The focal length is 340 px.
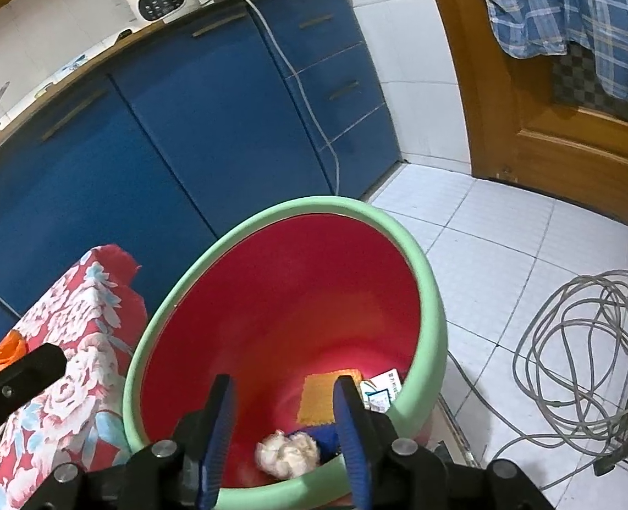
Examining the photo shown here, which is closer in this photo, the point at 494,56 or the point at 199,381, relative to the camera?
the point at 199,381

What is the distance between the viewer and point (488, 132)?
0.91m

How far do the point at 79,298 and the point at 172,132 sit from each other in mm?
454

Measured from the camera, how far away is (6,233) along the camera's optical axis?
44.8 centimetres

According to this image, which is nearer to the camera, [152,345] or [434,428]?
[152,345]

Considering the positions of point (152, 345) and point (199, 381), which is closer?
point (152, 345)

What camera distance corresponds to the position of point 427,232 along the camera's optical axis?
38.62 inches

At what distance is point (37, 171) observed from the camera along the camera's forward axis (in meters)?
0.47

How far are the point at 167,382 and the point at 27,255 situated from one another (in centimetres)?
50.4

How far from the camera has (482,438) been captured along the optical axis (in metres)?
0.53

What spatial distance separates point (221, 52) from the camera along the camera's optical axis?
667 mm

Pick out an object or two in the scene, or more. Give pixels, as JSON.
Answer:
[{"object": "crumpled white paper ball", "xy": [288, 451]}]

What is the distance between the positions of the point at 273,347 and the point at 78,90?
604 millimetres

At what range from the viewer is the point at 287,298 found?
35.3 centimetres

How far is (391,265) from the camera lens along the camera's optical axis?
0.837 feet

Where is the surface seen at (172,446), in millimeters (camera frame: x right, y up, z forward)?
(-35, -47, 68)

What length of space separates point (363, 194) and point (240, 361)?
90.0 centimetres

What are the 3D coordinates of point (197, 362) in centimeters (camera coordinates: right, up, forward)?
(-11.5, -10.5, 30.6)
